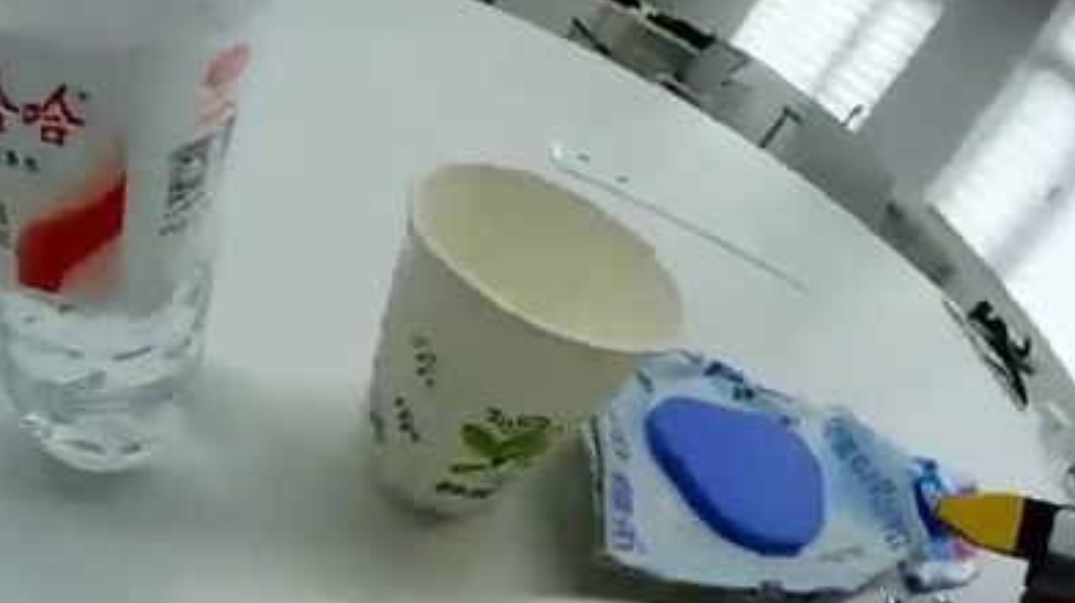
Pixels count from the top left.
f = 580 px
To grasp the paper cup, what opening width is needed?
5.6 cm
Whats the length of the paper cup
8.6 cm
Can you measure the blue lid at pixel column 744, row 472 to the bottle at pixel column 80, row 195?
24.2 cm
